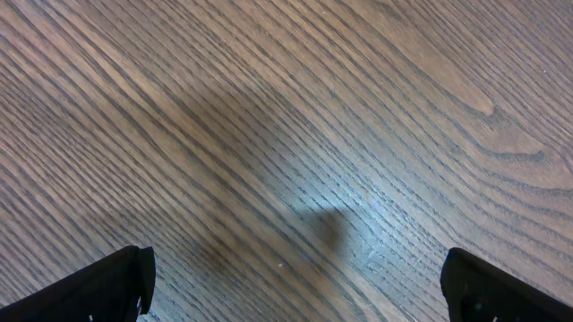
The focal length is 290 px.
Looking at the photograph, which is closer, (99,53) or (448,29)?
(99,53)

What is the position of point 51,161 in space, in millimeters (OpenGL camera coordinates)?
(-113, 0, -137)

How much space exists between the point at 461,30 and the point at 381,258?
0.464 feet

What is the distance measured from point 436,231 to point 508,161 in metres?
0.061

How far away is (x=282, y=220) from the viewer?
0.147 metres

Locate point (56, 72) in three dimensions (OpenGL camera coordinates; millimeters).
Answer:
(-114, 44, -142)

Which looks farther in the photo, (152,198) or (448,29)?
(448,29)

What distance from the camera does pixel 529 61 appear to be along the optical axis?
175mm

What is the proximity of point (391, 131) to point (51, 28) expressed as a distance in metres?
0.183

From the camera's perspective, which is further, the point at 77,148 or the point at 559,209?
the point at 559,209

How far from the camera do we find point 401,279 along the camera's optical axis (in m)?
0.150

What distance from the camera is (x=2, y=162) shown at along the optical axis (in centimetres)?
13.5

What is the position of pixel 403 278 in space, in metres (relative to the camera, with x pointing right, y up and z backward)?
(0.060, -0.061, -0.151)

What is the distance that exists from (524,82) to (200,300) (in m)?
0.219

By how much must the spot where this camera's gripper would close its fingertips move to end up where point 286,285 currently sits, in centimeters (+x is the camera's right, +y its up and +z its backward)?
(0.0, -2.8, -4.8)

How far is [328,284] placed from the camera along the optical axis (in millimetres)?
146

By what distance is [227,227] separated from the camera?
14.3 centimetres

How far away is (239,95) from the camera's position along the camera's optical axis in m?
0.151

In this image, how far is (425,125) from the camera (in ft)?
0.531

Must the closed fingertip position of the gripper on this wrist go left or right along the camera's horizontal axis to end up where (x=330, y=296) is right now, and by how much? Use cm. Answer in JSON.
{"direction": "right", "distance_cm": 2.2}

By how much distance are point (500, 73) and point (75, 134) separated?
236 mm

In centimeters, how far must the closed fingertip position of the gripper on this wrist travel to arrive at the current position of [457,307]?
5.3

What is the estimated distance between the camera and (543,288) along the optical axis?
159 millimetres

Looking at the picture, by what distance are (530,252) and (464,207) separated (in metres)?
0.046

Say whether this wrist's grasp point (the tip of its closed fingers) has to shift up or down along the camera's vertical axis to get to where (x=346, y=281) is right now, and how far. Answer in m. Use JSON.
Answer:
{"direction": "down", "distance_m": 0.027}
